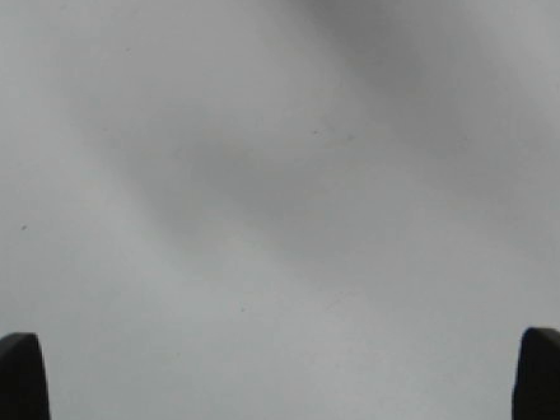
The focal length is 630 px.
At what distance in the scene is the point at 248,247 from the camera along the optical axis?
0.859 ft

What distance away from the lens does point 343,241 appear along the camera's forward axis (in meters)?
0.259

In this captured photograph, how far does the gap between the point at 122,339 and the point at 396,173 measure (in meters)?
0.136

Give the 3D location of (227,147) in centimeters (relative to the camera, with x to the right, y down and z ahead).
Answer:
(-2.2, -2.6, 25.5)

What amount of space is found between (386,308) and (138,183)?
116mm

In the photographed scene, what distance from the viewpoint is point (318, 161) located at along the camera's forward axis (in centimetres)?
25.4

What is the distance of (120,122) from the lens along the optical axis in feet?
0.841

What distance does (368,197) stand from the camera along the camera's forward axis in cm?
25.6

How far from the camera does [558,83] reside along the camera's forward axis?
245 mm

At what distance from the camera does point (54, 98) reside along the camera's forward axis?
0.840 feet

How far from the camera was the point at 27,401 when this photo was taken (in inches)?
4.37

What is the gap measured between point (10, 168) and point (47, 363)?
0.086 metres

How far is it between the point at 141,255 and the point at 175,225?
0.019 metres

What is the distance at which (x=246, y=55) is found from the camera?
0.818 ft

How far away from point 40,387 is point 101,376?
166 mm

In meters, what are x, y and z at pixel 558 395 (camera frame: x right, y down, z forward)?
(0.046, 0.031, 0.105)

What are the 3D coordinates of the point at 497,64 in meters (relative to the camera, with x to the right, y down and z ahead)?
(0.084, -0.057, 0.245)

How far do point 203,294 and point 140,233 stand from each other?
3.7 cm
